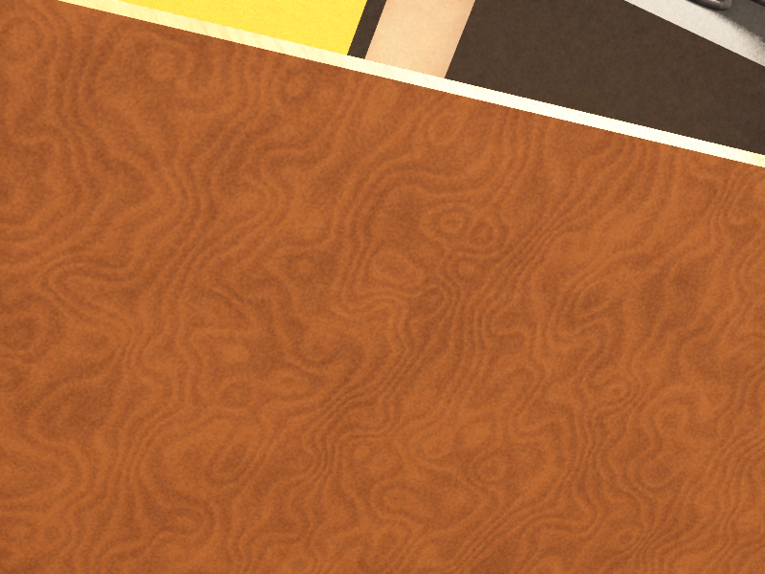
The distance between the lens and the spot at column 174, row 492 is 966 millimeters.
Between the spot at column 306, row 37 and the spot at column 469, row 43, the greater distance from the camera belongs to the spot at column 306, row 37.
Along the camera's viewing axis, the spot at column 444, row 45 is 1105 millimeters out.
